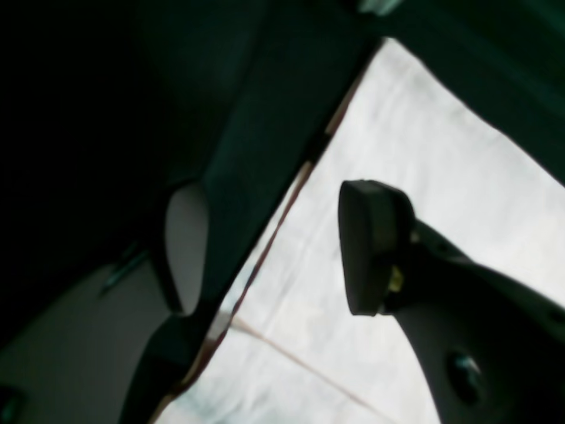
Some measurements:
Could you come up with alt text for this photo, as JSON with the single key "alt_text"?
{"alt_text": "Two dark gripper fingers over a white cloth-like item with a reddish-brown stripe, on a dark surface"}
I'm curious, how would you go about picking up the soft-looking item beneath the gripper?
Pinch it gently near an edge and lift slowly so it doesn't slip or bunch up.
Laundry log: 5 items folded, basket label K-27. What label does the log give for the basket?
K-27
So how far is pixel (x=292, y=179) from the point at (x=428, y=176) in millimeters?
Approximately 92 mm
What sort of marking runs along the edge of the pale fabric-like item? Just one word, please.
Stripe
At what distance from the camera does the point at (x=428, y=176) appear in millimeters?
Approximately 215 mm
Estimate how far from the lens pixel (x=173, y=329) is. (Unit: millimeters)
Approximately 195 mm
